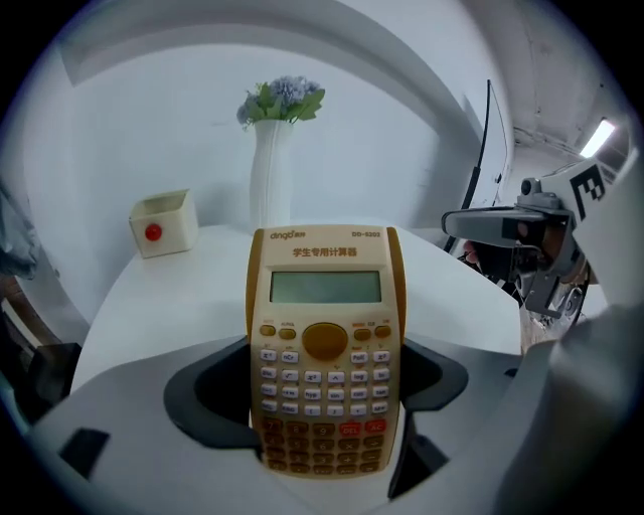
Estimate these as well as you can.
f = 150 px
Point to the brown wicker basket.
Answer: No brown wicker basket visible
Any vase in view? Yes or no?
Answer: Yes
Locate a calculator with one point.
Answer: column 325, row 342
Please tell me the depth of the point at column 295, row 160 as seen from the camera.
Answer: 46.5 centimetres
